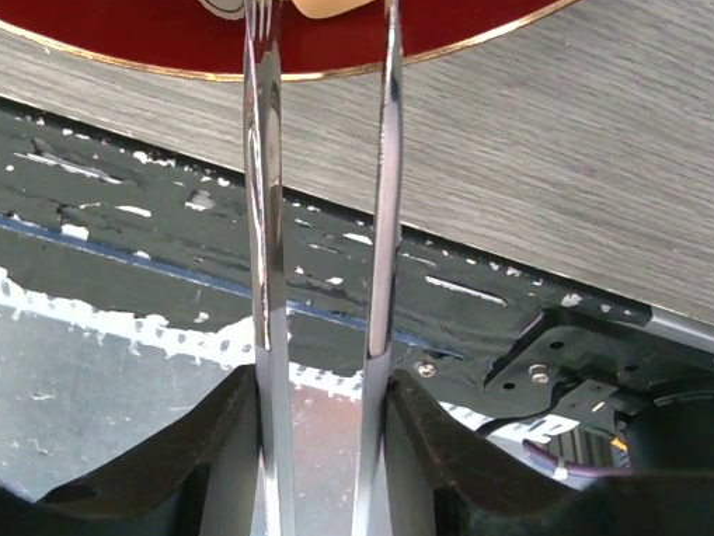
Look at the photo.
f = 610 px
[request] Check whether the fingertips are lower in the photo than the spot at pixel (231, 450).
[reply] no
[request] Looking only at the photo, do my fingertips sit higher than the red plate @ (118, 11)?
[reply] no
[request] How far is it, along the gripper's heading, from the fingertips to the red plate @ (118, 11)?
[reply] about 8.8 cm
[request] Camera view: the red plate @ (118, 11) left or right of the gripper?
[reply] left
